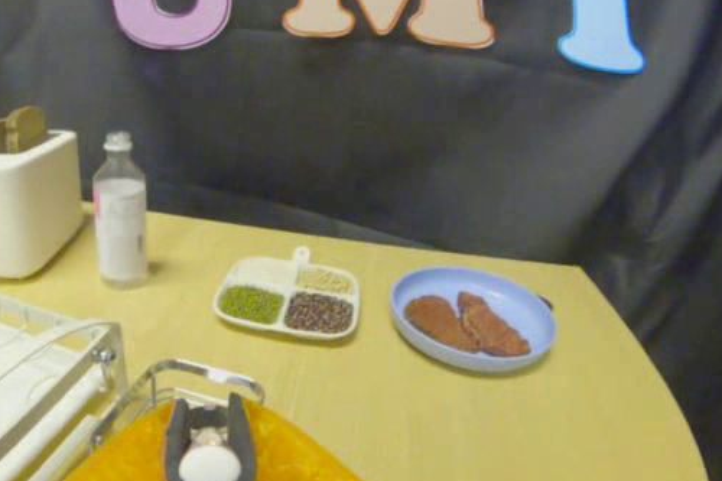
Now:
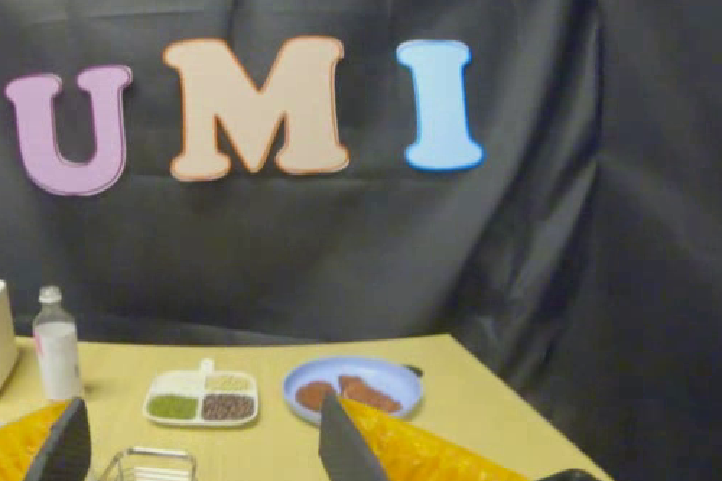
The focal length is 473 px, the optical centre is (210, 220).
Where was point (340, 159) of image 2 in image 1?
[483, 36]
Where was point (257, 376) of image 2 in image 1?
[361, 278]
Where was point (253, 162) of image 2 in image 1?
[381, 23]
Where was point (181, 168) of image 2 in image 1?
[295, 21]
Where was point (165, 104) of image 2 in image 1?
out of view
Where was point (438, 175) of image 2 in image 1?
[593, 74]
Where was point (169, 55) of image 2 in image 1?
out of view
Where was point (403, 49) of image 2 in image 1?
out of view
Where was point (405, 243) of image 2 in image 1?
[547, 147]
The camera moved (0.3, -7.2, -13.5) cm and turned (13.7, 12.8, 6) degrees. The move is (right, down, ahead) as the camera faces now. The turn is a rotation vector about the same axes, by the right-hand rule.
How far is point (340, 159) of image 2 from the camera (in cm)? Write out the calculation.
Match in image 1: (483, 36)
Lens distortion: too large to triangulate
Depth by eye ~ 89.7 cm
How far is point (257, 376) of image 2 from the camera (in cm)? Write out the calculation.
Match in image 1: (361, 278)
Lens distortion: too large to triangulate
Depth by eye ~ 69.1 cm
